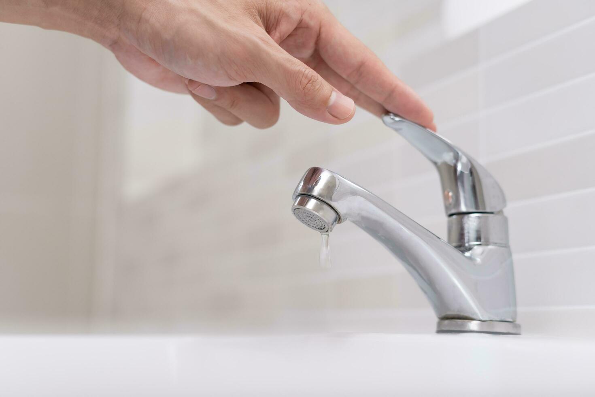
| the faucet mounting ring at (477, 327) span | 4.9 centimetres. |
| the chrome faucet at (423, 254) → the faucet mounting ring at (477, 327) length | 5.2 centimetres. |
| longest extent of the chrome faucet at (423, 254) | 15.3 centimetres. |
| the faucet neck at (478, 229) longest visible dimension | 3.5 centimetres. |
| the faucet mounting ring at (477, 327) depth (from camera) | 52.7 centimetres. |
